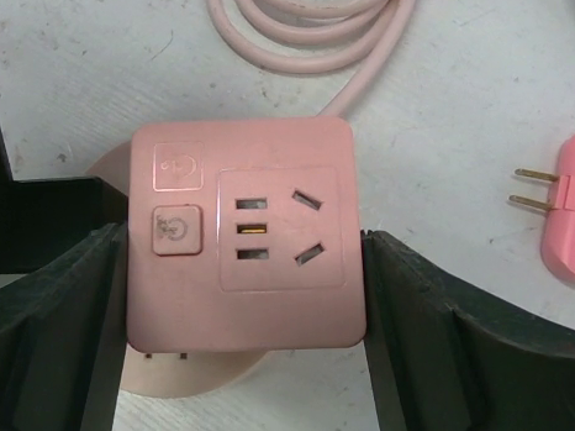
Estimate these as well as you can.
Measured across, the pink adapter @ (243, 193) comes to 5.7cm.
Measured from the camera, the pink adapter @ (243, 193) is 13.6cm away.
